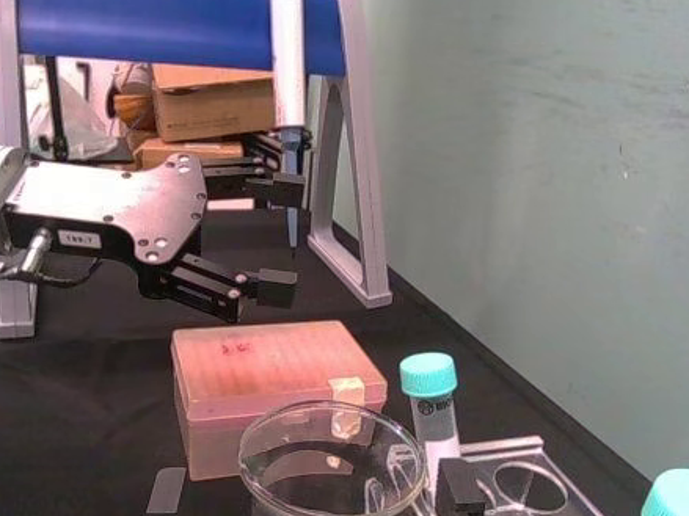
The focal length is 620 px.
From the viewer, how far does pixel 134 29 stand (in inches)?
17.85

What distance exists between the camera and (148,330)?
1.583 feet

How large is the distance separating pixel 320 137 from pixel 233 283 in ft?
1.17

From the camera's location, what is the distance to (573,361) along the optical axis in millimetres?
944

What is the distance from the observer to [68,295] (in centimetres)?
51.9

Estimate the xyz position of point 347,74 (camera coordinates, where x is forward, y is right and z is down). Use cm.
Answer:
(53.7, 0.2, -15.8)

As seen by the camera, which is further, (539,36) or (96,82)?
(96,82)

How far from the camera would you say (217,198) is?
341 mm

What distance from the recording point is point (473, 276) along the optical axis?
115.7cm

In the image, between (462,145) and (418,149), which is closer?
(462,145)

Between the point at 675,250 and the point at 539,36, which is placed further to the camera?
the point at 539,36

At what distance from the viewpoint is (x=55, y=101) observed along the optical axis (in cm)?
106.4

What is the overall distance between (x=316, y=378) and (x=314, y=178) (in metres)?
0.34

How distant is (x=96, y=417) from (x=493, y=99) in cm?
88.6

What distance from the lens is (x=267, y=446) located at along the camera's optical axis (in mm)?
155

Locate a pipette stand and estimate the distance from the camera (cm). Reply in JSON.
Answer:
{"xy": [181, 27], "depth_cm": 46.9}

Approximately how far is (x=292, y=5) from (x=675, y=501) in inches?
16.57

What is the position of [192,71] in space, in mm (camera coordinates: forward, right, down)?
(1671, -418, -512)
